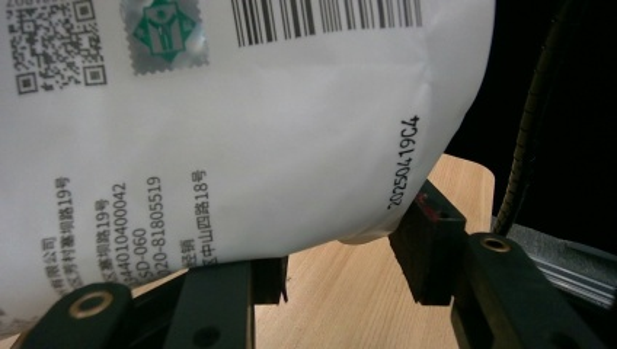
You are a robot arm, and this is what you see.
| point 320,73 depth | 0.058 m |
| point 291,121 depth (from camera) | 0.058 m |
| estimated 3D distance, point 320,73 to point 482,192 | 0.308 m |
| point 92,256 depth | 0.062 m |
| depth offset point 482,192 relative to point 411,64 | 0.253 m |
| point 291,121 distance from point 415,247 | 0.045 m |
| point 168,237 depth from viewpoint | 0.062 m |
| point 415,247 distance to camera | 0.078 m |
